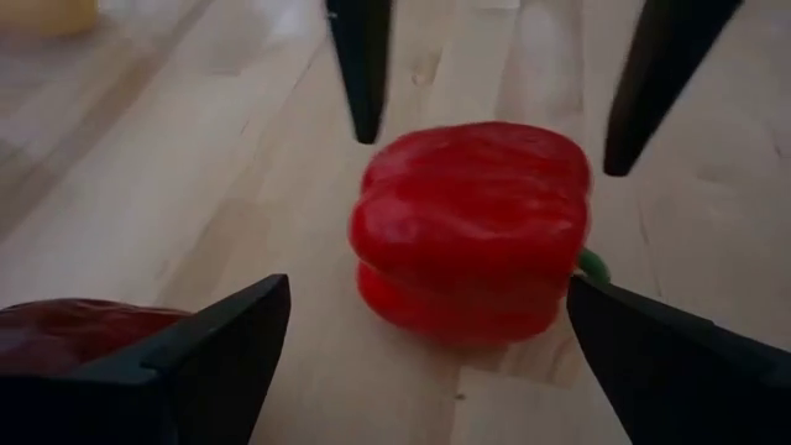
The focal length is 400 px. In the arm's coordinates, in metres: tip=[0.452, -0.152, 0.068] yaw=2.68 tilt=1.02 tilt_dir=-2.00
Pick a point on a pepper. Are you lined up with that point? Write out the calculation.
Pepper: pixel (470, 235)
Spot straight below the gripper: (431, 372)
Offset right in the picture: about 0.010 m
Offset up in the picture: about 0.017 m
Picture right, in the arm's axes = (cos(yaw), sin(yaw)) = (cos(2.68), sin(2.68)) = (-0.895, 0.445)
Picture up, in the arm's axes = (-sin(yaw), cos(yaw)) = (-0.445, -0.895)
Move = offset right * picture right + offset up * picture up = 0.010 * (-0.895, 0.445) + 0.017 * (-0.445, -0.895) = (-0.017, -0.011) m
New position = tip + move = (0.452, -0.152) + (-0.017, -0.011) = (0.435, -0.163) m
Length of the move = sqrt((-0.017)^2 + (-0.011)^2) = 0.02025 m
Lined up (within 0.02 m)? 0.02025 >= 0.02, so no
